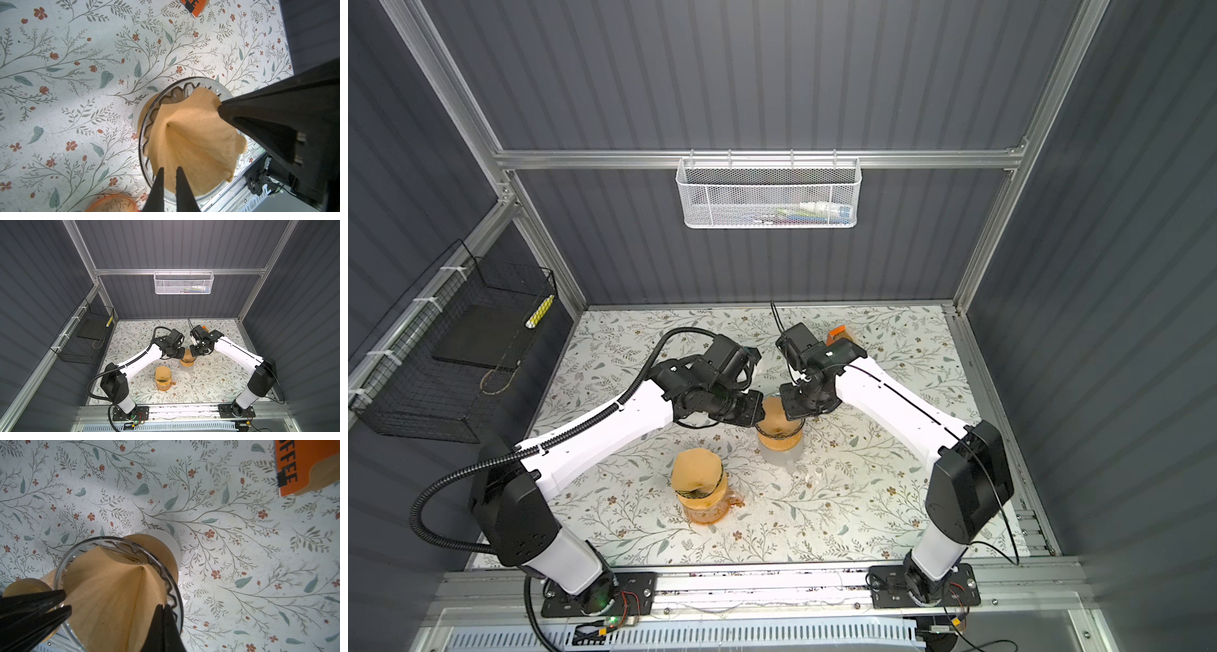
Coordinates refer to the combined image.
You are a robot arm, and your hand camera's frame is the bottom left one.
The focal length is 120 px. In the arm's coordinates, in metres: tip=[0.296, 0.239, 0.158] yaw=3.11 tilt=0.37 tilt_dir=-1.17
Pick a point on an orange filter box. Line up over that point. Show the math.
Orange filter box: pixel (301, 467)
Going straight down, the gripper lands at: (174, 560)
Offset right in the picture ≈ 0.167 m
Offset up in the picture ≈ 0.134 m
Picture right, in the arm's axes = (cos(yaw), sin(yaw)) = (cos(3.11), sin(3.11)) = (-1.000, 0.032)
Picture up, in the arm's axes = (-sin(yaw), cos(yaw)) = (-0.032, -1.000)
Move = offset right × picture right + offset up × picture up = 0.167 × (-1.000, 0.032) + 0.134 × (-0.032, -1.000) = (-0.171, -0.129) m
Target = tip + move = (0.296, 0.239) + (-0.171, -0.129) = (0.125, 0.110) m
Length of the move = √((-0.171)² + (-0.129)²) = 0.214 m
Lined up to begin with (within 0.02 m)? 0.214 ≥ 0.02, so no
